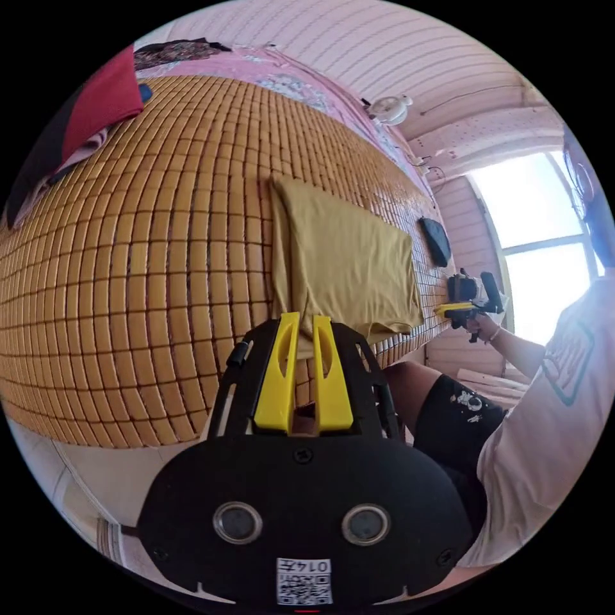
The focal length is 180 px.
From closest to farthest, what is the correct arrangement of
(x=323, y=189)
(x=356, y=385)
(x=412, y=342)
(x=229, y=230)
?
(x=356, y=385) < (x=229, y=230) < (x=323, y=189) < (x=412, y=342)

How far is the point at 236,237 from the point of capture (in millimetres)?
208

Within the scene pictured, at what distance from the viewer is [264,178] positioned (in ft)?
0.786

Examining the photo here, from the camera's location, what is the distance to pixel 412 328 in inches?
17.94

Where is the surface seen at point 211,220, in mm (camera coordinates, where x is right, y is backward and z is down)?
(-124, -190, -117)

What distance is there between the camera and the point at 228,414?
6.2 cm

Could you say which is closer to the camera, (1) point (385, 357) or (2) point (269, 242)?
(2) point (269, 242)

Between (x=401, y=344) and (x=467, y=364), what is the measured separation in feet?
5.399

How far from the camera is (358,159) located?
1.415ft

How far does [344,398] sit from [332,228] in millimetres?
310

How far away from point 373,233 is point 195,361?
0.431 meters

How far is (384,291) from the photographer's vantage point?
1.265 feet

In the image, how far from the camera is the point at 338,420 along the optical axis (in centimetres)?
6.1

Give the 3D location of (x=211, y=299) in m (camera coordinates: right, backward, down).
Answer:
(-0.112, -0.186, -0.016)

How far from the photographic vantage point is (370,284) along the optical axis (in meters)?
0.357

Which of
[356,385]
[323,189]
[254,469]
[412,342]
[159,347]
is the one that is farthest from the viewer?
[412,342]

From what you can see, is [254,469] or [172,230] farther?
[172,230]

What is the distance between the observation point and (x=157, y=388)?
141mm

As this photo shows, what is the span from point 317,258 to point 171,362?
0.247 m

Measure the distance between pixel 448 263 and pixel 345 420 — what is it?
121.3cm

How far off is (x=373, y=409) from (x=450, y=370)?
206.6 centimetres

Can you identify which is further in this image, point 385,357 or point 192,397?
point 385,357

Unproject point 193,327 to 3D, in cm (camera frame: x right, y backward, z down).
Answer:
(-12.7, -17.2, 1.5)
